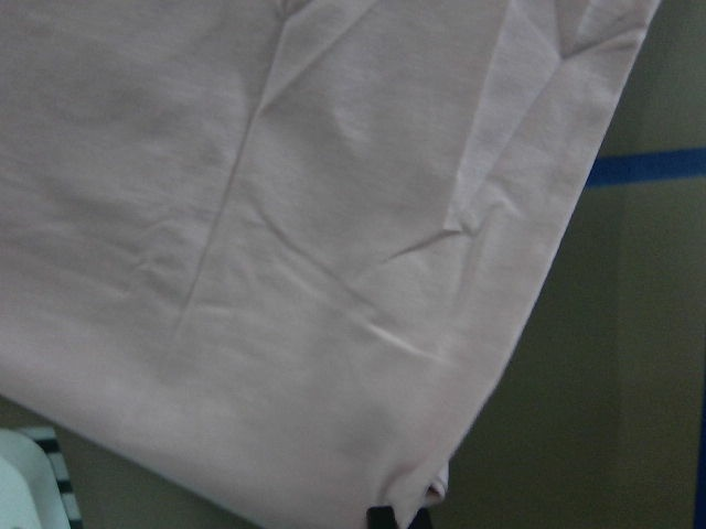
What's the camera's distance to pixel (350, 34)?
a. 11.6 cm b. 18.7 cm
b. 18.7 cm

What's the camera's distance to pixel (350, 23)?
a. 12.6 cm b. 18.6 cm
b. 18.6 cm

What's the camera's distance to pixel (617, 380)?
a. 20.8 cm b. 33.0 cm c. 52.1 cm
a. 20.8 cm

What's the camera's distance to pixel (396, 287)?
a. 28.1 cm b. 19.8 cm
b. 19.8 cm

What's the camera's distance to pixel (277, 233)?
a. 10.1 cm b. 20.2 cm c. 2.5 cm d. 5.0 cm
b. 20.2 cm

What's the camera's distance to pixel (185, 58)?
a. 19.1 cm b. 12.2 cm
a. 19.1 cm

